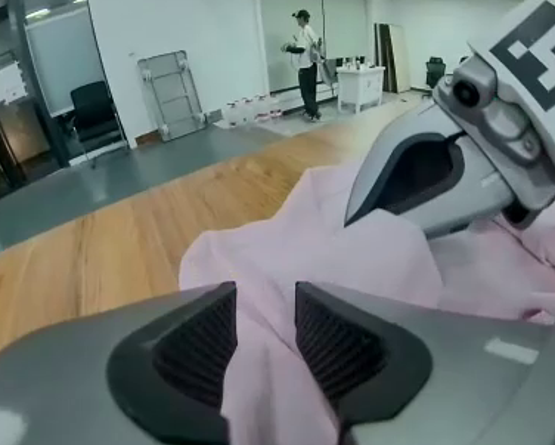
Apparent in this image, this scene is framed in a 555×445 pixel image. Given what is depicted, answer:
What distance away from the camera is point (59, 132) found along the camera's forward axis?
1.994m

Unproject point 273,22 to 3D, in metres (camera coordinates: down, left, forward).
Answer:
(-3.259, 0.008, 2.766)

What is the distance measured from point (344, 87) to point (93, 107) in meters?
4.026

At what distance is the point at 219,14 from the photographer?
2.161m

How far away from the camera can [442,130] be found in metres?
0.125

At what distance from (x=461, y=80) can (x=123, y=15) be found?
128.67 inches

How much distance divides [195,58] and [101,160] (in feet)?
6.199

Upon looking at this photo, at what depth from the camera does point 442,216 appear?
4.87 inches

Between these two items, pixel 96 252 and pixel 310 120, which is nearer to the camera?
pixel 96 252

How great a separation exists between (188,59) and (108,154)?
170.8cm

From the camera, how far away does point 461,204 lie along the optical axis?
11.7 cm

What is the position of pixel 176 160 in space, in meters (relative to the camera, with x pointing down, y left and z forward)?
(-0.649, 1.102, 2.207)

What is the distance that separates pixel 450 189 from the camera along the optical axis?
0.396 feet

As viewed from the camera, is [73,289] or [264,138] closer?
[73,289]

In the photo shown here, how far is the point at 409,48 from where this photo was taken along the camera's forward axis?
424.3 centimetres

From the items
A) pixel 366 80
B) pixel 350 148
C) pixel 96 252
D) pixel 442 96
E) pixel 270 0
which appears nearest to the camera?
pixel 442 96

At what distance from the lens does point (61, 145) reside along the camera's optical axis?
2075mm

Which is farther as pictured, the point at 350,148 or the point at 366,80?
the point at 366,80

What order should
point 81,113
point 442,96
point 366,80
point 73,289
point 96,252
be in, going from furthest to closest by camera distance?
point 366,80
point 81,113
point 96,252
point 73,289
point 442,96

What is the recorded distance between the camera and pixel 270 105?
131.12 inches

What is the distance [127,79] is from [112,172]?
1.183 m

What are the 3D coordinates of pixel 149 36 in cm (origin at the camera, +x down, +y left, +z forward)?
(-220.7, 155.9, 185.0)

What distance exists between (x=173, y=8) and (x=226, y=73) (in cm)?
117.8
